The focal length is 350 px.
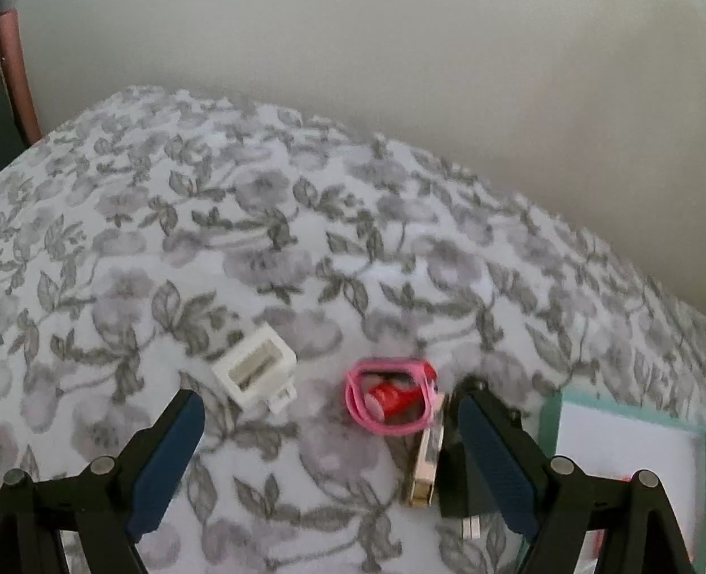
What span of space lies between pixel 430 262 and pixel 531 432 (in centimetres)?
17.3

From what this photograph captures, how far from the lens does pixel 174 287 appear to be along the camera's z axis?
10.47 inches

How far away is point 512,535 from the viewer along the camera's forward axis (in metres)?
0.18

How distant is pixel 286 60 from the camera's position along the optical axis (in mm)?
457

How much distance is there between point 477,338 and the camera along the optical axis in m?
0.28

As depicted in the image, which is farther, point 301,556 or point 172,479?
point 301,556

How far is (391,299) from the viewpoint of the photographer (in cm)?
29.2

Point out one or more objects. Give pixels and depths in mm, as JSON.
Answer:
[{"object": "black charger", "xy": [461, 477], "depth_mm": 177}, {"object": "floral bed", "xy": [105, 262], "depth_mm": 271}]

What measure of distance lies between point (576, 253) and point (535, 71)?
24.1cm

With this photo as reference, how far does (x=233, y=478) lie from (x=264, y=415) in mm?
50

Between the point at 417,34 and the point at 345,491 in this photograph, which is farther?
the point at 417,34

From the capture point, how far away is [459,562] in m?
0.17

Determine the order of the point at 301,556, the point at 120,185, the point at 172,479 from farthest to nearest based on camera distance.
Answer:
1. the point at 120,185
2. the point at 301,556
3. the point at 172,479

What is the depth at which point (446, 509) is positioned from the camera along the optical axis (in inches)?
7.30

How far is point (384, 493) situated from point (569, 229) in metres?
0.40

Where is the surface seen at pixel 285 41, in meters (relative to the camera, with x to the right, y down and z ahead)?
(-0.098, -0.385, 0.436)

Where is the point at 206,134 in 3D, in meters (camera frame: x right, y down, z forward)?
(-0.201, -0.217, 0.423)

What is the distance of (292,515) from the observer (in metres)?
0.18
